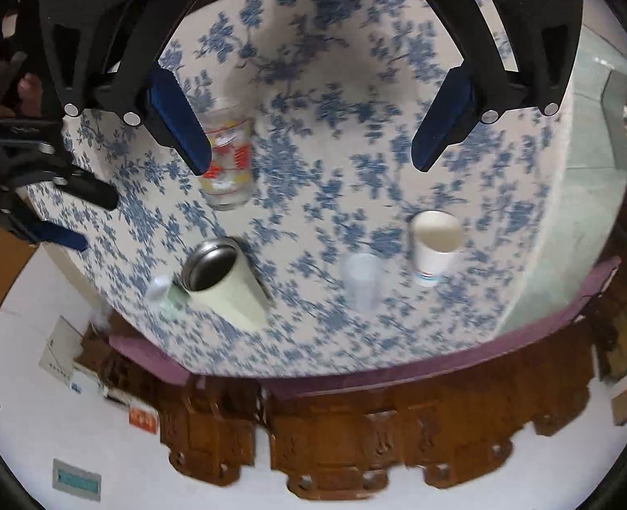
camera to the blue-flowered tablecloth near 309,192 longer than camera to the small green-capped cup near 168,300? no
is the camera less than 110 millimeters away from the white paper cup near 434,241 no
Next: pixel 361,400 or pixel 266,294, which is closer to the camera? Looks like pixel 266,294.
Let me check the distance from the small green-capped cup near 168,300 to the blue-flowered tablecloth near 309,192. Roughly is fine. They're about 295 millimeters apart.
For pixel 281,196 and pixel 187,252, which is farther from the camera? Pixel 187,252 is farther.
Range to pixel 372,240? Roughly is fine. Depth: 335 millimeters.
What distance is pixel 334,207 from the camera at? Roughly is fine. Roughly 300 millimeters.
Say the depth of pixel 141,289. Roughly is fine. Maybe 433 millimeters.
